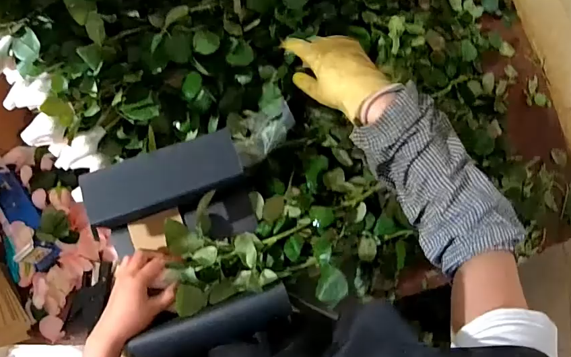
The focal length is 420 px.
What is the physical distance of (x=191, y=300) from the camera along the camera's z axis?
1.690ft

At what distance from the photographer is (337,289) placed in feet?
1.661

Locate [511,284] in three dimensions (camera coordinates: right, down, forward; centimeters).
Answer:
(22.7, 10.6, 35.5)

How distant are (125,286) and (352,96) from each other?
37.0 cm

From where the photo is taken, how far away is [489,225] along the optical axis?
414mm

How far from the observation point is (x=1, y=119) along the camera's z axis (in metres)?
0.600

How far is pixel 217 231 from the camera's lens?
0.599 m

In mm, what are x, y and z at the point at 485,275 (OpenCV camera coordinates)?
(201, 97, 368)

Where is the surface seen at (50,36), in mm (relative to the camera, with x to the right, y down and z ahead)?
(-294, -181, 444)

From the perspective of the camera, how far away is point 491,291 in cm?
34.9

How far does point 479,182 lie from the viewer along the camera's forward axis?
42.9 centimetres

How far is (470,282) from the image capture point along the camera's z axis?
372mm

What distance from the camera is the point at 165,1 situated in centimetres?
55.1
